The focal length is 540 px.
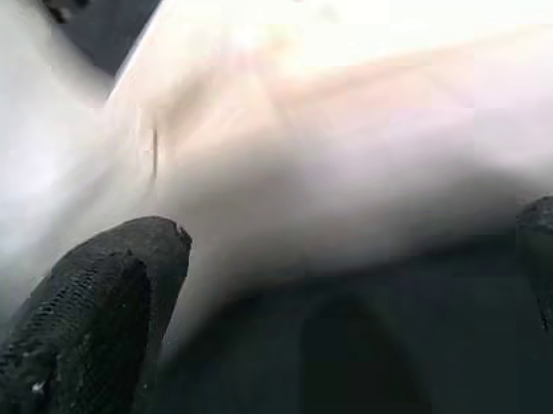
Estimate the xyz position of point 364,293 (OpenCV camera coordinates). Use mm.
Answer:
(25, 24, 149)

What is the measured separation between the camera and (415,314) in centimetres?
14.0

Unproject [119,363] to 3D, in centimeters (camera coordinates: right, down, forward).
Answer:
(-2.1, 2.1, 7.6)

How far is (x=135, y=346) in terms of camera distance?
8.1cm

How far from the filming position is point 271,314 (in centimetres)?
15.5

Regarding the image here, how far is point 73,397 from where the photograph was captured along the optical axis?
0.07 metres

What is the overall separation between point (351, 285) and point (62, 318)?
0.10m

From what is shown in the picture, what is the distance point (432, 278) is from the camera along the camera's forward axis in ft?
0.47

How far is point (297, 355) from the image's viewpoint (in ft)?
0.48

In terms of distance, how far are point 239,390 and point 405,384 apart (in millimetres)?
43

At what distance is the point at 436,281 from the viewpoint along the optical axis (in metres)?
0.14

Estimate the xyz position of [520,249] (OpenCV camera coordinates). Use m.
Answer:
(0.045, 0.008, 0.098)

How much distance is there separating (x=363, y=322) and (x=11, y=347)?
0.10 metres

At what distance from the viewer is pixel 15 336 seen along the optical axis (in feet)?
0.21

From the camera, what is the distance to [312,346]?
0.482ft
